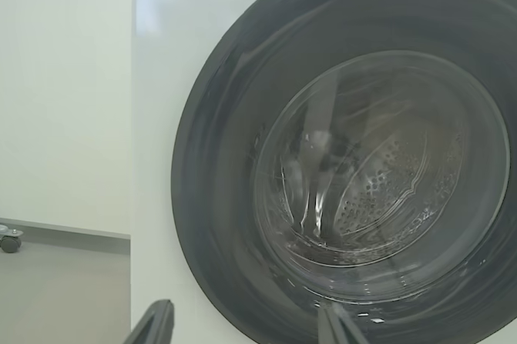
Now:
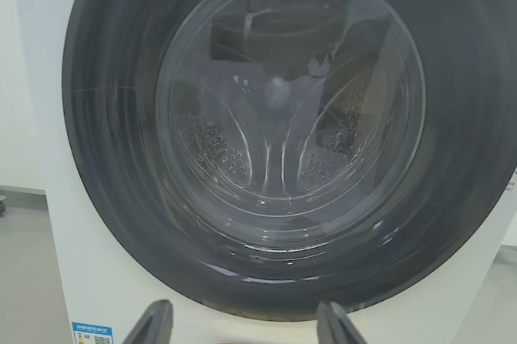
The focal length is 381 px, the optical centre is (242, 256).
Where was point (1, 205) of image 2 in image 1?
[17, 241]
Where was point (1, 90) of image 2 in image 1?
[27, 127]
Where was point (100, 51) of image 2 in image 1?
[217, 116]
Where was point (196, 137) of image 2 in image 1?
[284, 194]
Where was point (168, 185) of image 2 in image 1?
[257, 238]
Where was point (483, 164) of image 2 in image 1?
out of view
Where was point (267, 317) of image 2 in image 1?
out of view
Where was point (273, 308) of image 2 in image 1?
out of view
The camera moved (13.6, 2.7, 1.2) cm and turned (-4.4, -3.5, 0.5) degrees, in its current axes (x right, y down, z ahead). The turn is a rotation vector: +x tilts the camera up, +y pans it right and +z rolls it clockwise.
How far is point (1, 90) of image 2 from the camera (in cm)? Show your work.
In image 1: (27, 127)
Lens distortion: too large to triangulate
Depth by eye: about 104.2 cm
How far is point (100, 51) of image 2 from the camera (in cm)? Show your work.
In image 1: (217, 116)
Lens distortion: small
With the camera's turn undone = (217, 116) rotated by (4.4, 3.5, -0.5) degrees = (239, 82)
Shift in x = 239 - 100 = 139 px
Pixels from centre = 239 - 242 = -3 px
Depth = (focal length * move right - pixels from centre * move ahead) / shift = (381 * 13.6 - (-3) * 1.2) / 139 = (5181.6 - (-3.6)) / 139 = 5185.2 / 139 = 37.3 cm
